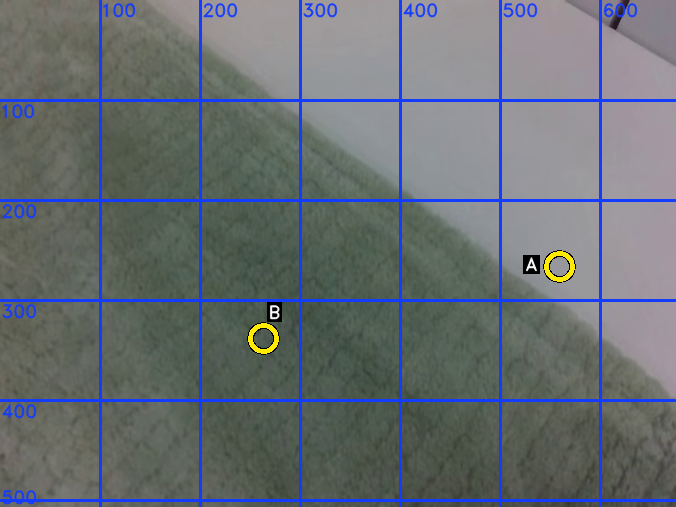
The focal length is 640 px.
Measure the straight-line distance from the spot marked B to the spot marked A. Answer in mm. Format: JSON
{"value_mm": 108}
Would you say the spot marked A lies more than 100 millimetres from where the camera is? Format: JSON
{"value": true}
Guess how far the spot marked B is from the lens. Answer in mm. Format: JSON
{"value_mm": 210}
